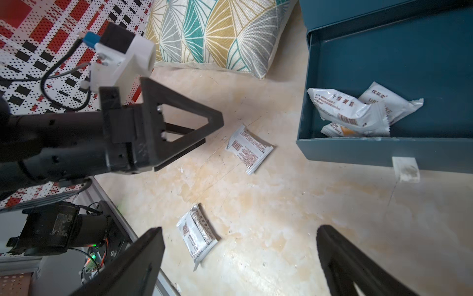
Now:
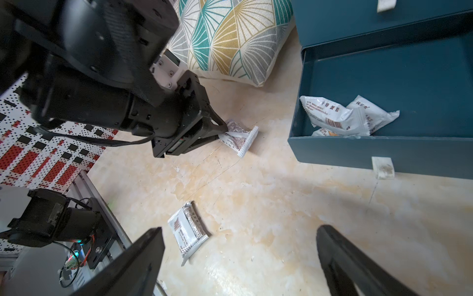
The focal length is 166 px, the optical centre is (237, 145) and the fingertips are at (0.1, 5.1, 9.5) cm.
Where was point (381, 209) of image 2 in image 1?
[401, 211]
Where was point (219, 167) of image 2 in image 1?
[224, 167]
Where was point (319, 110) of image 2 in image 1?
[329, 105]
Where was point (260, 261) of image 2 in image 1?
[272, 266]
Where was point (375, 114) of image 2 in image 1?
[394, 104]
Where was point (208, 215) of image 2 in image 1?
[216, 217]
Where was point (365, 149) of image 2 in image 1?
[385, 149]
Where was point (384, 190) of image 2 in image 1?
[405, 190]
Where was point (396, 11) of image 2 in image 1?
out of view
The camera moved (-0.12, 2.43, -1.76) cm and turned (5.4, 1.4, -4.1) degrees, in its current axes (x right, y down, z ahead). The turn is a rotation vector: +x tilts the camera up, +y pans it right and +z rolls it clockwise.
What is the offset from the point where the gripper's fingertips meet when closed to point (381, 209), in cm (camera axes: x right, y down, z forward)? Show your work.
Match in image 1: (401, 211)
Lens distortion: small
With the camera's turn undone = (401, 211) rotated by (-5.4, -1.4, 4.1) degrees = (395, 240)
Shift in y = 240 - 209 = 31 px
Pixels from centre = 240 - 145 = 95 px
Depth = (focal length * move down - pixels from centre * move ahead) / shift = (166 * 2.43 - 95 * (-1.76)) / 31 = (403.38 - (-167.2)) / 31 = 570.58 / 31 = 18.4 cm
Right of the camera ≈ 16.0 cm
Down from the camera ≈ 6.6 cm
Offset = (right, down, depth) - fingertips = (16.0, 6.6, 18.4) - (0.1, 5.1, 9.5) = (15.9, 1.5, 8.9) cm
Is that point where the fingertips would close? no
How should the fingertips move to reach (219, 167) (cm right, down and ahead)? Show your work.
Match in image 1: (224, 167)
Lens distortion: small
With the camera's turn undone = (224, 167) rotated by (-5.4, -1.4, 4.1) degrees = (218, 182)
Shift in y = 182 - 167 = 15 px
Pixels from centre = 182 - 145 = 37 px
Depth = (focal length * move down - pixels from centre * move ahead) / shift = (166 * 2.43 - 37 * (-1.76)) / 15 = (403.38 - (-65.12)) / 15 = 468.5 / 15 = 31.2 cm
Right of the camera ≈ -3.4 cm
Down from the camera ≈ 3.8 cm
Offset = (right, down, depth) - fingertips = (-3.4, 3.8, 31.2) - (0.1, 5.1, 9.5) = (-3.5, -1.3, 21.7) cm
Is that point where the fingertips would close? no
